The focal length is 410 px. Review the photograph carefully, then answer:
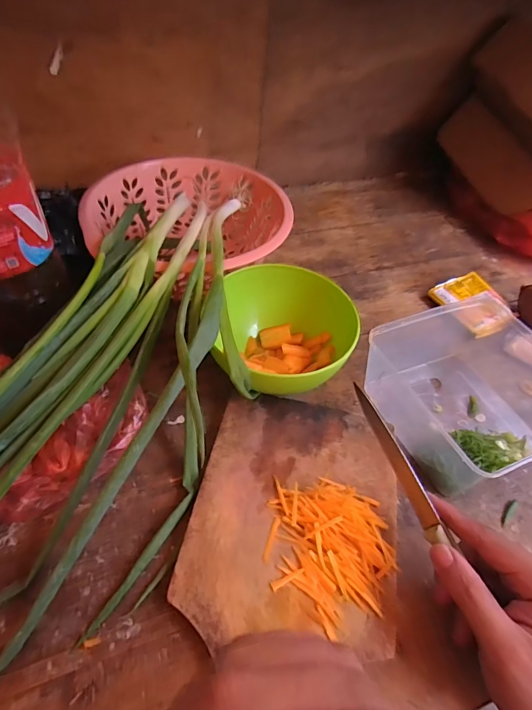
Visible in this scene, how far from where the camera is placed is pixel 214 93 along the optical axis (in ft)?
1.846

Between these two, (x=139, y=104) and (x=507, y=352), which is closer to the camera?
(x=507, y=352)

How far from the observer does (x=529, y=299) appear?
51.1cm

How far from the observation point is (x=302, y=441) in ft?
1.229

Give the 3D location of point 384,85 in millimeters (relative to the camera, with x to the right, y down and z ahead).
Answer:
(187, -423, 643)

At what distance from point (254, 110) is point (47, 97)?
273mm

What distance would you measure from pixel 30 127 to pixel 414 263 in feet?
1.790

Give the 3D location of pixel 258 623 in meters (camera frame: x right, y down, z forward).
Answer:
(-0.005, 0.185, 0.282)

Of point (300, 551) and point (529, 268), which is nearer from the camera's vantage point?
point (300, 551)

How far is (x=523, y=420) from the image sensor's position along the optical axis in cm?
42.9

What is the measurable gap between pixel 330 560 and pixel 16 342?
1.070 feet

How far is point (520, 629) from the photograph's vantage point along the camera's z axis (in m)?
0.242

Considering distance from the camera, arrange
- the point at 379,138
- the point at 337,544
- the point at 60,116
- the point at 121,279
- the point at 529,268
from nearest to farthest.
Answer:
the point at 337,544, the point at 121,279, the point at 60,116, the point at 529,268, the point at 379,138

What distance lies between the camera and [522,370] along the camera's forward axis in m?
0.470

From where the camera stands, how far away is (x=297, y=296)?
44.6 cm

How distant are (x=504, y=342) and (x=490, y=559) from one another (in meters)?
0.293

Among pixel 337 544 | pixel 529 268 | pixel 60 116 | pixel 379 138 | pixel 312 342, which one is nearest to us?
pixel 337 544

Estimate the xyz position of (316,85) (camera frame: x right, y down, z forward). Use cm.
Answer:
(7.4, -39.6, 60.0)

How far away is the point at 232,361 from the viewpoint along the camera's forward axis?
34.9 centimetres

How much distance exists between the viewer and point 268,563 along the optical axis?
1.006 ft

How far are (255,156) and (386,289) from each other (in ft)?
0.995

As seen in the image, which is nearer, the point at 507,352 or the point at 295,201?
the point at 507,352

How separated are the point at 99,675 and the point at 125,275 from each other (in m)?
0.302
